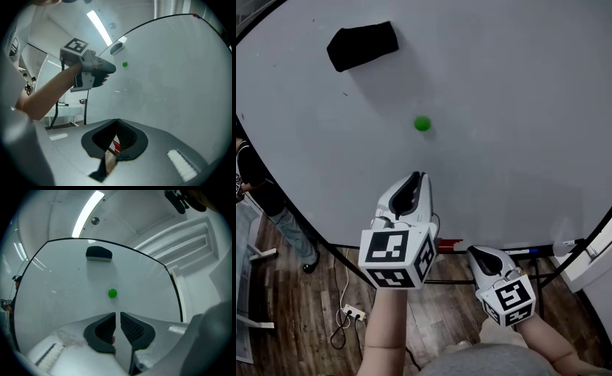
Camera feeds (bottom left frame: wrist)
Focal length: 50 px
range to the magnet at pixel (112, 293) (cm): 17.6
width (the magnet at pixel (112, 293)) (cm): 3.0
